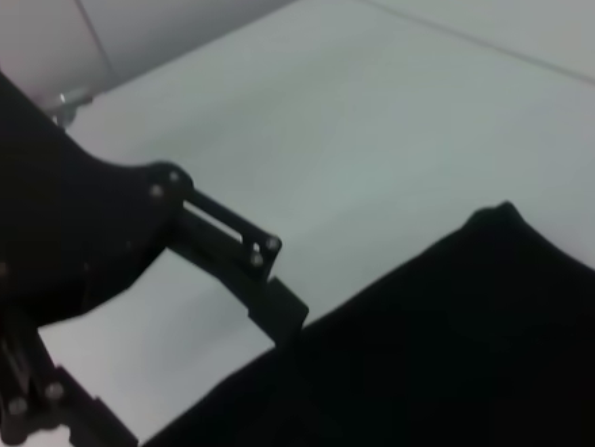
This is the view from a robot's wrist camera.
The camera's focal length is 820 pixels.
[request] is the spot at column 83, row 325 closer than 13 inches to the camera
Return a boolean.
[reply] False
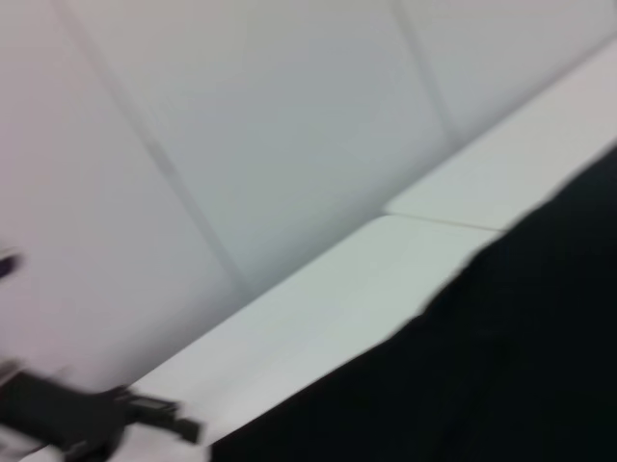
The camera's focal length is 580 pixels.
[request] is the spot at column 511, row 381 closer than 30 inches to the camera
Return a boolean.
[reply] True
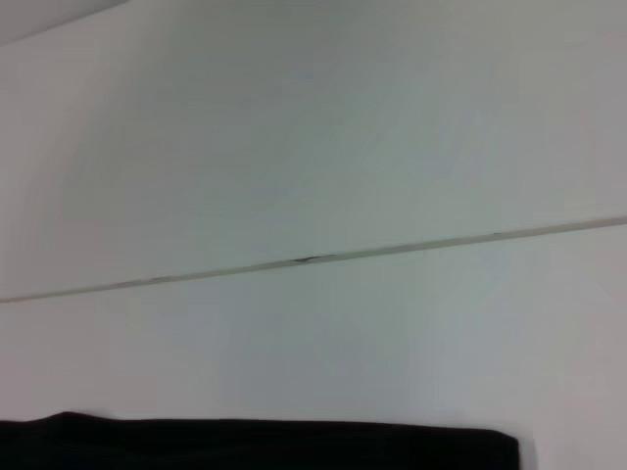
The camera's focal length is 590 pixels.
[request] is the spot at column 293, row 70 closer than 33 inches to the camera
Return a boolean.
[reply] True
